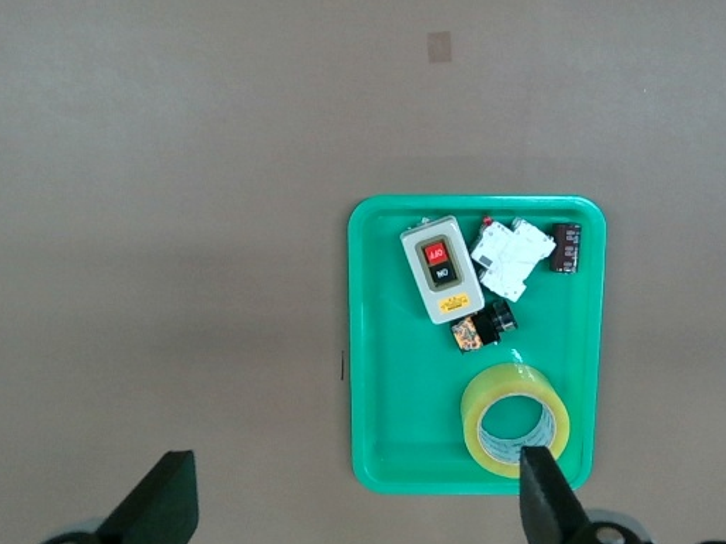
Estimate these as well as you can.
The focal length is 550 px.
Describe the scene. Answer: A green tray holds a push-button switch box with a red and a black button, a white electrical module, a dark cylindrical part, a small black component and a roll of yellowish tape. The tray sits on a plain grey-brown surface. Two dark gripper fingers reach in from the bottom edge.
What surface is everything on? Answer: It is a plain, smooth grey-brown surface.
What distance is the tape at (514, 417) from the camera at? Answer: Around 616 millimetres.
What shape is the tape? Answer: It is a ring with a round hole in the middle.
Are the camera and the point at (228, 103) less than 400 millimetres apart? Reply YES or NO. Answer: NO.
How far is the point at (579, 372) from me, looking through this camera? Answer: Around 592 millimetres.
